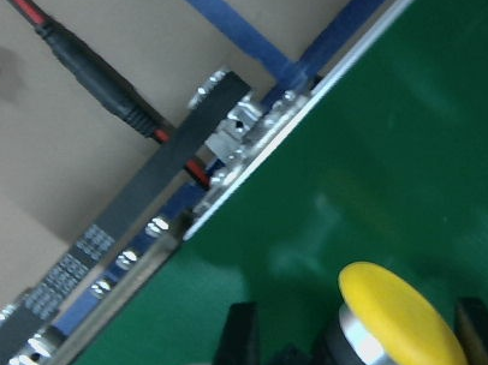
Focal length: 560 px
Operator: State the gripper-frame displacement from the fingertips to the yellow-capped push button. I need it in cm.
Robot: The move is 0.9cm to the right, 1.4cm up and 1.9cm back.
